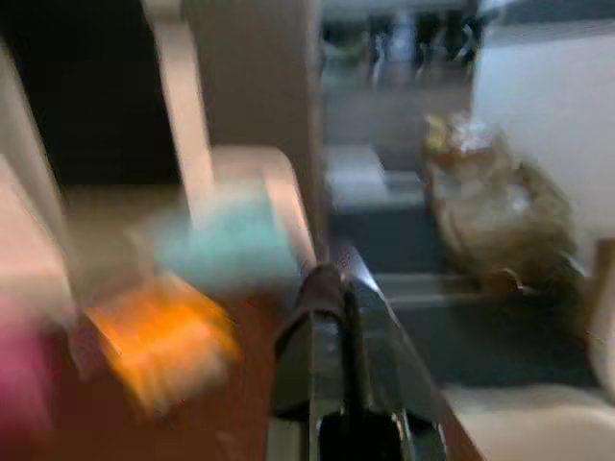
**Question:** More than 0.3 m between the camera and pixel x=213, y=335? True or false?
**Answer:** True.

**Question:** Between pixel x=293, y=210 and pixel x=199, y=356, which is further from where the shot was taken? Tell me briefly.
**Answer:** Pixel x=293, y=210, by depth.

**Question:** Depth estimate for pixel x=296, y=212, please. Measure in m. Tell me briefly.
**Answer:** That's 0.93 m.

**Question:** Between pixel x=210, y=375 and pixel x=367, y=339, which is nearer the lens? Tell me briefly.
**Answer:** Pixel x=367, y=339, by the look of it.

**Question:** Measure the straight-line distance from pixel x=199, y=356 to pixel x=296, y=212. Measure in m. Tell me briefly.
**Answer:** That's roughly 0.52 m.

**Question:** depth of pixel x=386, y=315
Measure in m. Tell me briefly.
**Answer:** I'd estimate 0.08 m.

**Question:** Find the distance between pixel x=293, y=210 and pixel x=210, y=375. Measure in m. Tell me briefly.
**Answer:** 0.54 m

